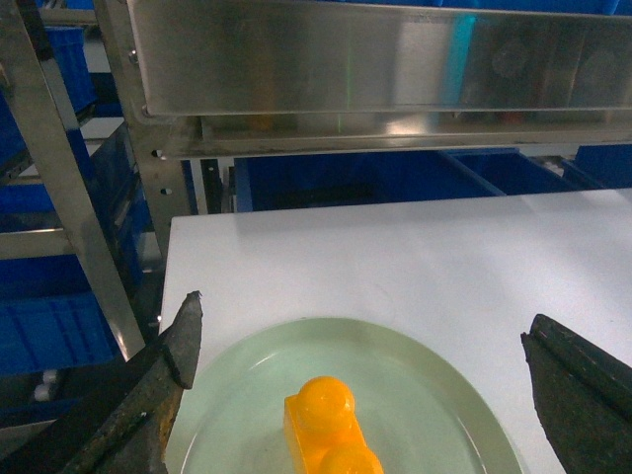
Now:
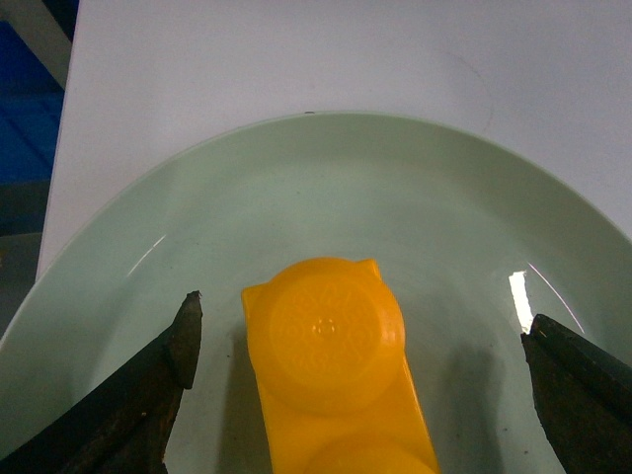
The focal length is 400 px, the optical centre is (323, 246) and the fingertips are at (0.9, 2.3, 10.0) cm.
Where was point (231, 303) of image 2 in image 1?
[266, 419]
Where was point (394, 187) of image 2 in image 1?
[349, 354]
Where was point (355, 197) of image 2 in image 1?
[329, 360]
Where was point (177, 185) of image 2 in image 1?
[238, 356]
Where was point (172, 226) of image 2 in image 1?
[233, 379]
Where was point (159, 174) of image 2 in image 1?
[232, 350]
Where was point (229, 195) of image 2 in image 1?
[263, 361]
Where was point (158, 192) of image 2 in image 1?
[229, 360]
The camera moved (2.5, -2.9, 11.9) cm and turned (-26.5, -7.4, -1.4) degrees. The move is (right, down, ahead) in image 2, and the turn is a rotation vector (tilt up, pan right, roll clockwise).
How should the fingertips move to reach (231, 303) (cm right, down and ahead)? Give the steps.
Match in image 1: (266, 419)
Lens distortion: small
With the camera's turn undone = (266, 419) rotated by (26.5, 7.4, 1.4) degrees = (320, 223)
Shift in x = 320 − 231 = 89 px
Pixels from centre = 320 − 323 = -3 px
Depth = (focal length × move right − pixels from centre × move ahead) ÷ shift = (400 × 2.5 − (-3) × 11.9) ÷ 89 = (1000 − (-35.7)) ÷ 89 = 1035.7 ÷ 89 = 11.6 cm
Right of the camera = (x − centre x) × depth ÷ focal length = (231 − 323) × 11.6 ÷ 400 = -2.7 cm
Down from the camera = (y − centre y) × depth ÷ focal length = (303 − 246) × 11.6 ÷ 400 = 1.7 cm
Offset = (right, down, depth) − fingertips = (-2.7, 1.7, 11.6) − (0.9, 2.3, 10.0) = (-3.6, -0.6, 1.6) cm
Is that point where the fingertips would close? no
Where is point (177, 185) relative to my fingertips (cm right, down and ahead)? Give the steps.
Match in image 1: (238, 356)
Lens distortion: small
With the camera's turn undone = (238, 356) rotated by (26.5, 7.4, 1.4) degrees = (292, 165)
Shift in x = 292 − 177 = 115 px
Pixels from centre = 292 − 323 = -31 px
Depth = (focal length × move right − pixels from centre × move ahead) ÷ shift = (400 × 2.5 − (-31) × 11.9) ÷ 115 = (1000 − (-368.9)) ÷ 115 = 1368.9 ÷ 115 = 11.9 cm
Right of the camera = (x − centre x) × depth ÷ focal length = (177 − 323) × 11.9 ÷ 400 = -4.3 cm
Down from the camera = (y − centre y) × depth ÷ focal length = (185 − 246) × 11.9 ÷ 400 = -1.8 cm
Offset = (right, down, depth) − fingertips = (-4.3, -1.8, 11.9) − (0.9, 2.3, 10.0) = (-5.2, -4.1, 1.9) cm
Is that point where the fingertips would close? no
